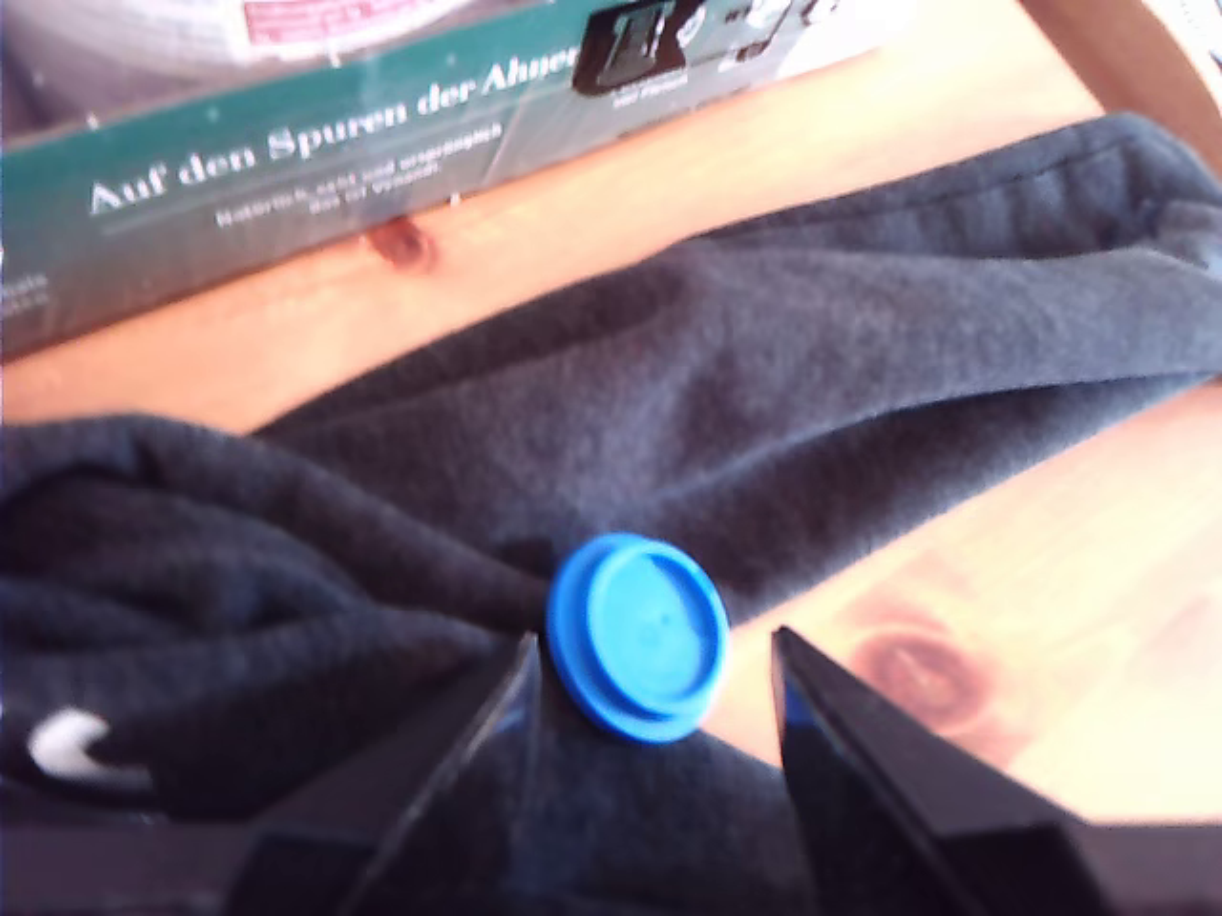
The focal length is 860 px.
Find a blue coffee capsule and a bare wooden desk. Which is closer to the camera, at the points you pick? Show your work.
Blue coffee capsule: at (638, 636), depth ≈ 13.9 cm
Bare wooden desk: at (955, 630), depth ≈ 18.4 cm
Depths: 13.9 < 18.4
Answer: blue coffee capsule
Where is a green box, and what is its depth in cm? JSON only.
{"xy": [287, 182], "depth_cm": 15.1}
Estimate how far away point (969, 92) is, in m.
0.237
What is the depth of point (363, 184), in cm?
16.3
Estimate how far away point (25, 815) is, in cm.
10.6
